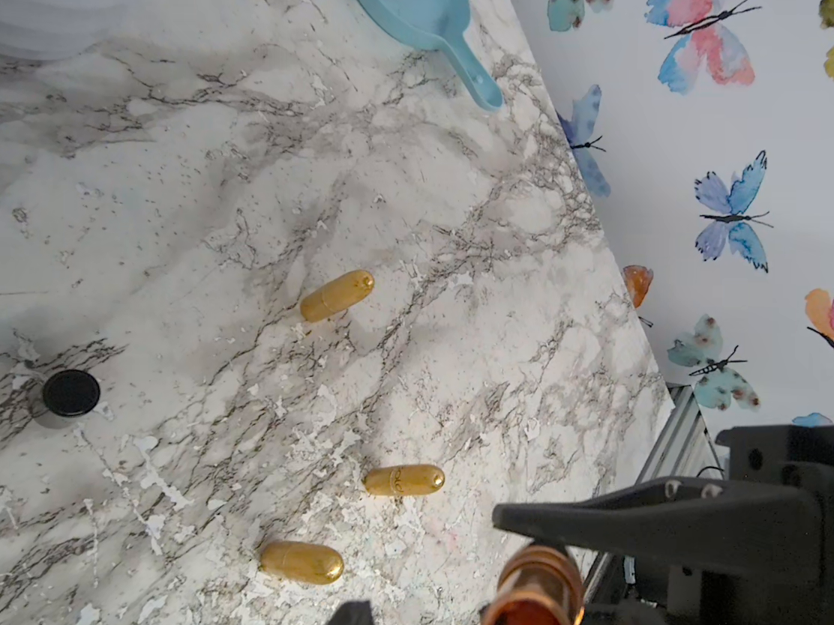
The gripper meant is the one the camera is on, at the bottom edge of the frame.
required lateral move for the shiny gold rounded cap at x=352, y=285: left
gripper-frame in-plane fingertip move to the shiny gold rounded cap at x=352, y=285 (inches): left 3.3 / down 1.0
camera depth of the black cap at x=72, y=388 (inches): 8.5
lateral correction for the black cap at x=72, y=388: left
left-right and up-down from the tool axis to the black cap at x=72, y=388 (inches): left 7.1 / down 1.1
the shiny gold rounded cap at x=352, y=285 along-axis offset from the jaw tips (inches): 8.9
